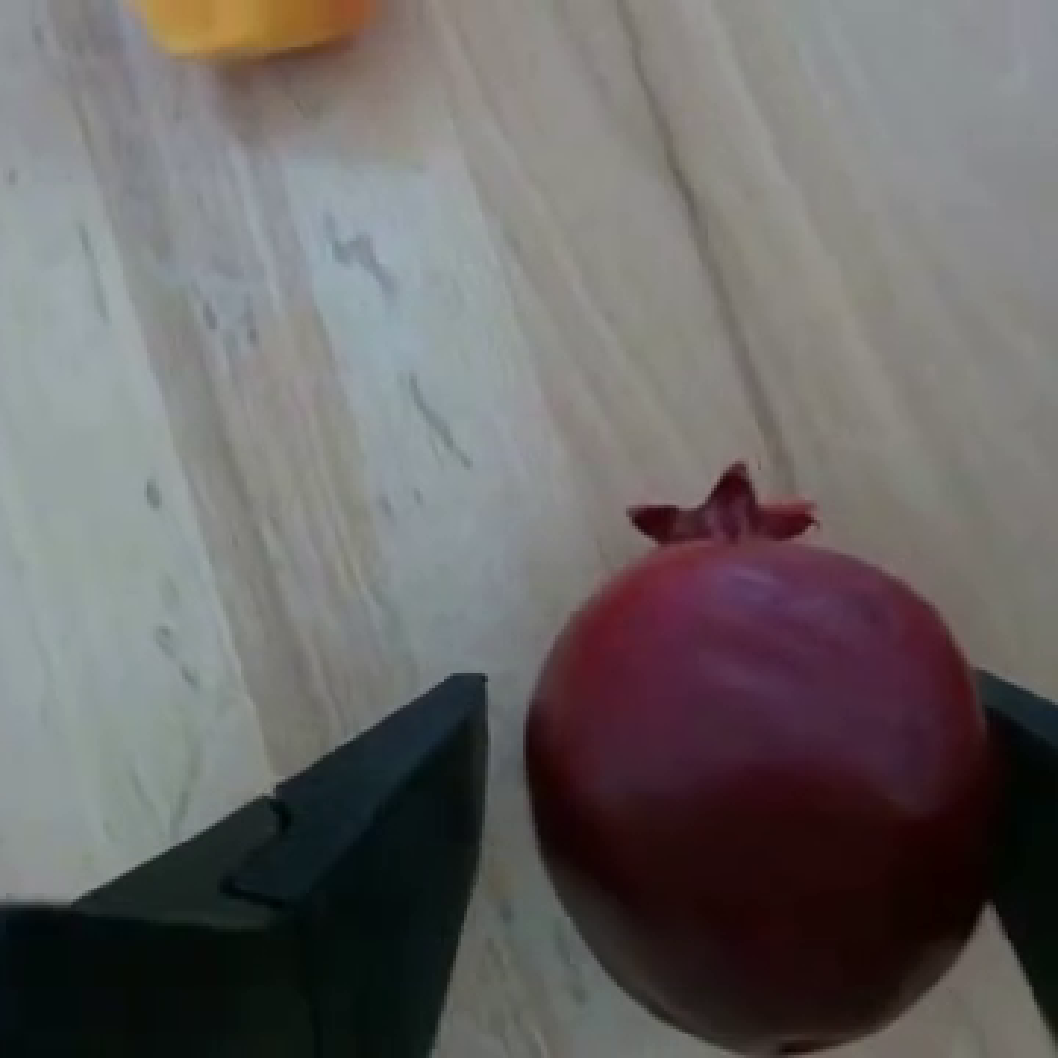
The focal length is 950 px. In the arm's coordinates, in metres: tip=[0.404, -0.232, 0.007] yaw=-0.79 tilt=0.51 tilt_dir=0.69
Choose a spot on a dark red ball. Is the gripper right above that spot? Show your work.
Dark red ball: pixel (762, 792)
Where the gripper would land: (712, 704)
Offset right in the image ~ 0.001 m
Offset up in the image ~ -0.008 m
Image right, in the arm's axes = (cos(yaw), sin(yaw)) = (cos(-0.79), sin(-0.79)) = (0.704, -0.710)
Image up, in the arm's axes = (-sin(yaw), cos(yaw)) = (0.710, 0.704)
Move = offset right * image right + offset up * image up = 0.001 * (0.704, -0.710) + (-0.008) * (0.710, 0.704) = (-0.005, -0.006) m
Goal = tip + move = (0.404, -0.232) + (-0.005, -0.006) = (0.399, -0.238) m
Distance to move = sqrt((-0.005)**2 + (-0.006)**2) = 0.008 m
Lined up (within 0.02 m)? 0.008 < 0.02, so yes
